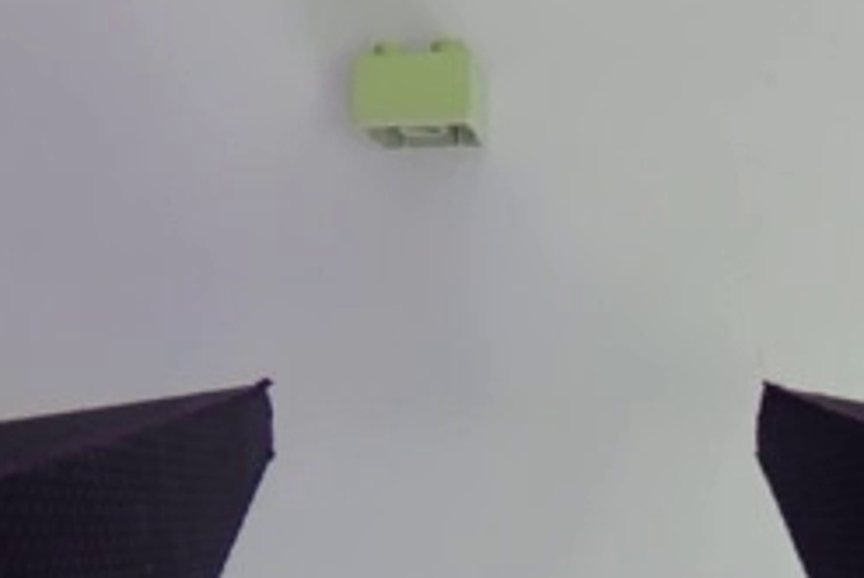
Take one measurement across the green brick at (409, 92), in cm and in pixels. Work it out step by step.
Actual size ≈ 3.3 cm
Edges: (348, 92), (477, 92)
Size in the image = 477 − 348 = 129 px
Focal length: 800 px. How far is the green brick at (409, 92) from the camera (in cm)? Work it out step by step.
Depth = focal length × actual size ÷ size in the image = 800 × 3.3 ÷ 129 = 20.5 cm
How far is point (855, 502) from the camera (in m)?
0.084
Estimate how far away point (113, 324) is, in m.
0.231
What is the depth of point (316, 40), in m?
0.237
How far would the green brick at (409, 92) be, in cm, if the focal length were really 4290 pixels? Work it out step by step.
Depth = focal length × actual size ÷ size in the image = 4290 × 3.3 ÷ 129 = 109.7 cm
